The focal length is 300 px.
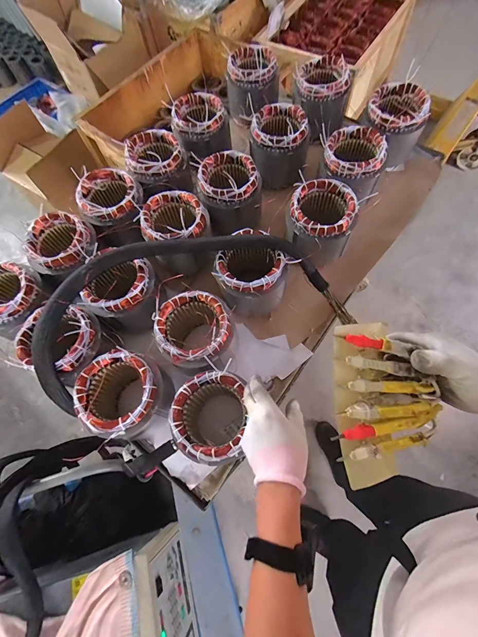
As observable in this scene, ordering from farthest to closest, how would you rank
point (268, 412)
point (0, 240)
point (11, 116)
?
1. point (0, 240)
2. point (11, 116)
3. point (268, 412)

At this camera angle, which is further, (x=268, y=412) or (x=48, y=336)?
(x=48, y=336)

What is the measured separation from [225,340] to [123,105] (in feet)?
5.456

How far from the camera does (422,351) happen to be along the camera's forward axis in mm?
302

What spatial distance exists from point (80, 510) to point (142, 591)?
0.322 m

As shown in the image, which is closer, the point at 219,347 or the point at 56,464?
the point at 219,347

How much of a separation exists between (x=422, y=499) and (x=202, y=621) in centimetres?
91.2

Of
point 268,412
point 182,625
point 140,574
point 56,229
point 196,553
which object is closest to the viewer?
point 268,412

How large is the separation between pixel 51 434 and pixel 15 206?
173.9 cm

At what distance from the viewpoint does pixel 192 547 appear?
1158 mm

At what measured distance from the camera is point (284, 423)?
16.28 inches

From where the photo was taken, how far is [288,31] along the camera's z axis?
2007mm

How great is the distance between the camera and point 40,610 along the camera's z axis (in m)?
0.472

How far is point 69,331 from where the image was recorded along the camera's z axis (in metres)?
0.552

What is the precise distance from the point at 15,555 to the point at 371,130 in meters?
1.131

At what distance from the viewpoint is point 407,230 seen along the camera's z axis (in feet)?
5.996

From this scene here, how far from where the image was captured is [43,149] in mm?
1746

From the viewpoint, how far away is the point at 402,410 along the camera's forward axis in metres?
0.313

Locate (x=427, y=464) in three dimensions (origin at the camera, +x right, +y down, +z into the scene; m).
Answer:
(0.862, 0.669, 1.355)

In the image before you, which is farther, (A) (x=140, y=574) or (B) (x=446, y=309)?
(B) (x=446, y=309)

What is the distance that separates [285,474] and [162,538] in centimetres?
39.0

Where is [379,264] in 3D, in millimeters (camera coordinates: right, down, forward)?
(809, -310, 1709)

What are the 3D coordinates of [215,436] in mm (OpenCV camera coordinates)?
(-50, 249, 621)
